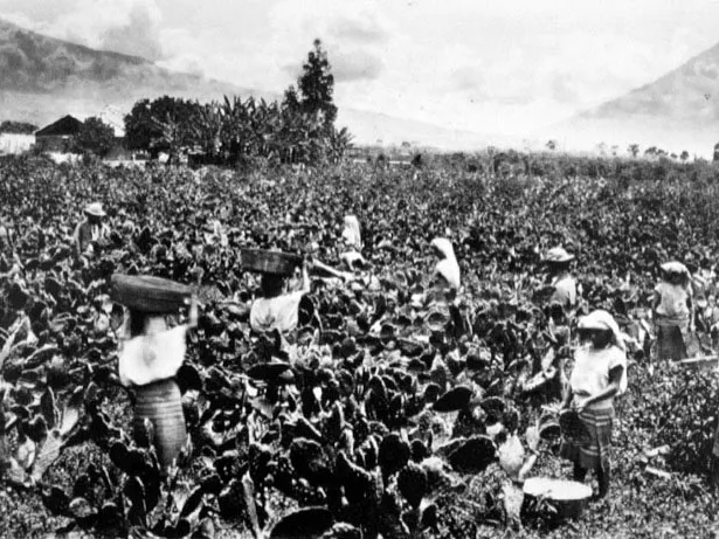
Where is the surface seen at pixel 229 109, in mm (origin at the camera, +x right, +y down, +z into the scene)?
(-5093, -6295, 29607)

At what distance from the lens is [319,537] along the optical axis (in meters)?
3.05

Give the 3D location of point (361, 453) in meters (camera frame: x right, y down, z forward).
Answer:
(0.01, 0.75, 3.05)

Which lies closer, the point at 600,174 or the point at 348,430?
the point at 348,430

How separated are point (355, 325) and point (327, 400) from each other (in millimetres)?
890

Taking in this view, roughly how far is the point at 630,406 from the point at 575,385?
5.81 ft

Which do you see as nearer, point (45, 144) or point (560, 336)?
point (560, 336)

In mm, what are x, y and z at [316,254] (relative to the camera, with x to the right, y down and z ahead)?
(-484, -171, 8417)

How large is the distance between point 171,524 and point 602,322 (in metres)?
3.12

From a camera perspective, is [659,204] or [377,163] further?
[377,163]

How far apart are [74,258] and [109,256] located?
0.38 m

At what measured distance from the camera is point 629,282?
35.3 feet

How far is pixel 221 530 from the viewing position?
13.8ft

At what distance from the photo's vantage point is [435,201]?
18872 millimetres

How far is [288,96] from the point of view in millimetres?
36654

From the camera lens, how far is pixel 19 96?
1339cm

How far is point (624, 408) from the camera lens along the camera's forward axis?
657 centimetres

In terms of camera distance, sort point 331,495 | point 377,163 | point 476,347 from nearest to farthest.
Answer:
point 331,495
point 476,347
point 377,163

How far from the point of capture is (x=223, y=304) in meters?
5.40

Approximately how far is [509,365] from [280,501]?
1.93m

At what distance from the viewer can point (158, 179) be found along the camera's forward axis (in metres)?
21.5

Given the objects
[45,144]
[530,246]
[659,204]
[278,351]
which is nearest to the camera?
[278,351]

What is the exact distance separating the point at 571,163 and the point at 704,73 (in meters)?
30.3
